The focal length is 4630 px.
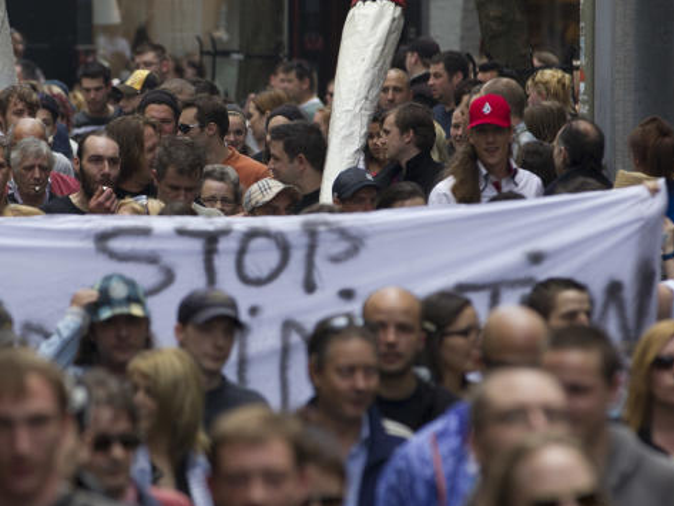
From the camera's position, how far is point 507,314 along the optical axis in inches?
530

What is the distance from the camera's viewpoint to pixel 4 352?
1005 cm

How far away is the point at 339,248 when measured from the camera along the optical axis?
723 inches

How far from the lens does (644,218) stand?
59.9 feet

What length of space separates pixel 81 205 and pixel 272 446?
42.1 feet

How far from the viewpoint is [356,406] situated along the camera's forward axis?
13.6m

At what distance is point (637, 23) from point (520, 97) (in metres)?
6.03

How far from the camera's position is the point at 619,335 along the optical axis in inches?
705

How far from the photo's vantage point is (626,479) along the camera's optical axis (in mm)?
11196

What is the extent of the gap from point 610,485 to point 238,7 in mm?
48305

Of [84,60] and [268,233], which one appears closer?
[268,233]

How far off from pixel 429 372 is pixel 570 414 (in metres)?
4.09

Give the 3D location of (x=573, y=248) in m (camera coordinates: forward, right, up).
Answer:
(18.40, 0.94, 0.02)

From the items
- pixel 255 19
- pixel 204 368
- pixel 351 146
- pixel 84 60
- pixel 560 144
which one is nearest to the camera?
pixel 204 368

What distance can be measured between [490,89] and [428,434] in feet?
39.5

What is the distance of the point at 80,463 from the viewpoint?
451 inches

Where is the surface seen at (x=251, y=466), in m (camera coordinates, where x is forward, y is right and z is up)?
(9.91, -0.18, -0.46)

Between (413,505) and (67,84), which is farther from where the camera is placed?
(67,84)

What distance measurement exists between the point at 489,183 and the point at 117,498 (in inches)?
410

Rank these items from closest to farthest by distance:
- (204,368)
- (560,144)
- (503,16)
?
(204,368) < (560,144) < (503,16)

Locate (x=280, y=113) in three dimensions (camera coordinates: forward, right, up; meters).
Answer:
(28.83, -0.36, 0.87)

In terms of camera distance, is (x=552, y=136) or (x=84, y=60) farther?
(x=84, y=60)

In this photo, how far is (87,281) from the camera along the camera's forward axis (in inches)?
710
